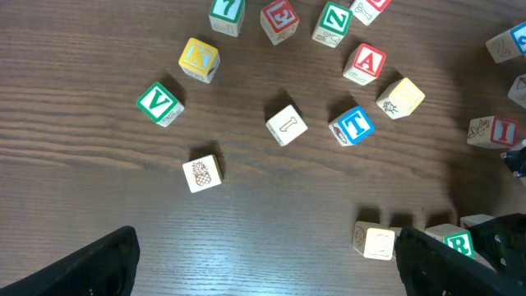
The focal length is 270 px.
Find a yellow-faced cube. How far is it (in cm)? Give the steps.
Position in the image: (400, 99)
Endpoints: (389, 87), (412, 111)
Apparent size = √((412 - 389)² + (111 - 87)²) = 33 px
True size ≈ 3.5 cm
Depth = focal length × true size / apparent size = 270 × 3.5 / 33 = 28.6 cm
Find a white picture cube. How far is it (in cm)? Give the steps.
Position in the image: (285, 124)
Endpoints: (273, 135), (299, 116)
Apparent size = √((299 - 273)² + (135 - 116)²) = 32 px
True size ≈ 3.2 cm
Depth = focal length × true size / apparent size = 270 × 3.2 / 32 = 27.0 cm
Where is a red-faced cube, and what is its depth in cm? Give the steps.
Position in the image: (364, 66)
Endpoints: (356, 82), (373, 47)
Apparent size = √((373 - 356)² + (82 - 47)²) = 39 px
True size ≈ 4.0 cm
Depth = focal length × true size / apparent size = 270 × 4.0 / 39 = 27.7 cm
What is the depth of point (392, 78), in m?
0.311
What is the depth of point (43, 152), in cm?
27.7
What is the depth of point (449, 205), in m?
0.310
